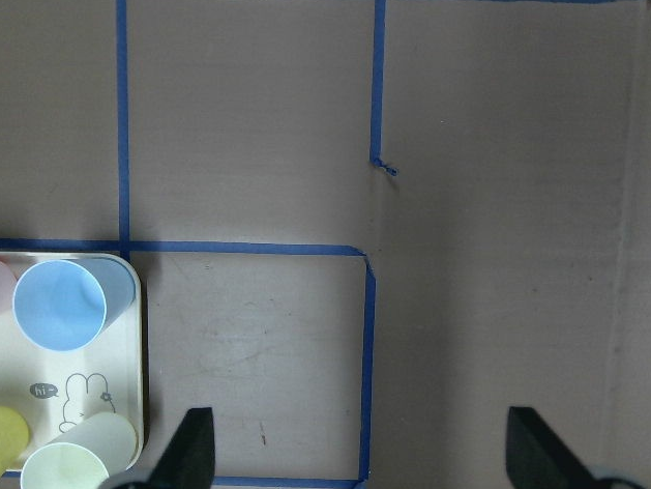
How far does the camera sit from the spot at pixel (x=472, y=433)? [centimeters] 48.1 cm
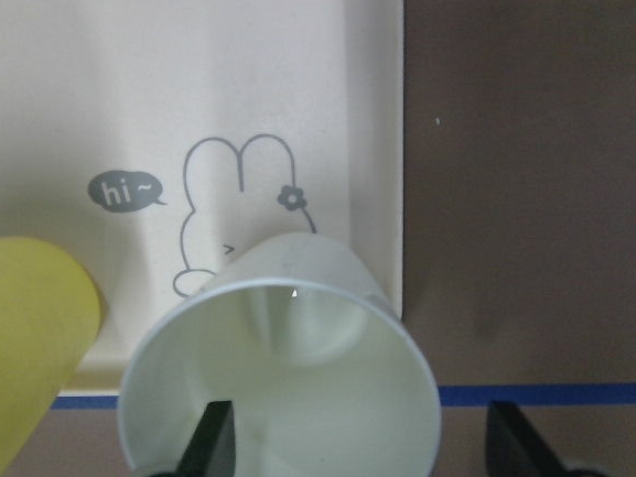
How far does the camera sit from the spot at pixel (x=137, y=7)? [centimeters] 17.8 cm
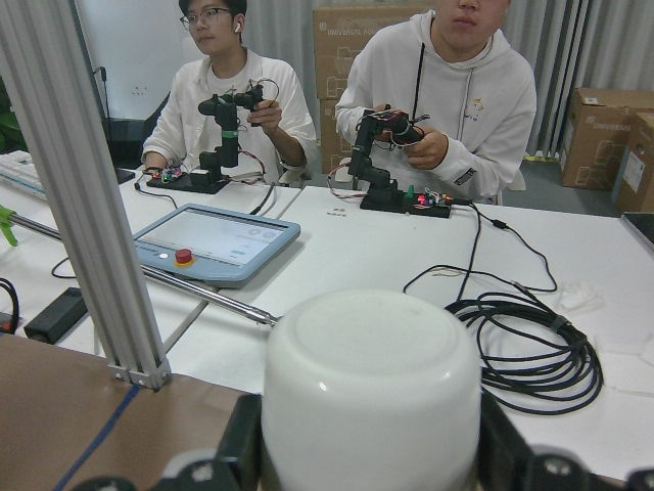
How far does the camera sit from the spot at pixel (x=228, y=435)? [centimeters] 12.7 cm
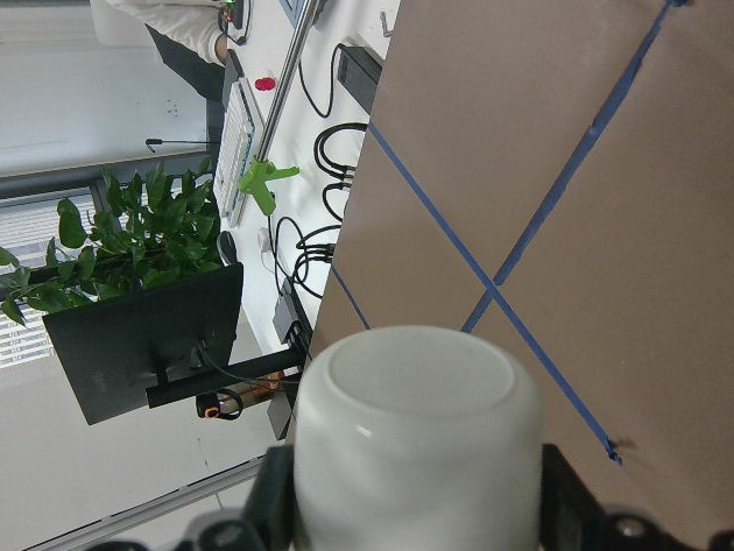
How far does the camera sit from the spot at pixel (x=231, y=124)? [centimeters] 116.2 cm
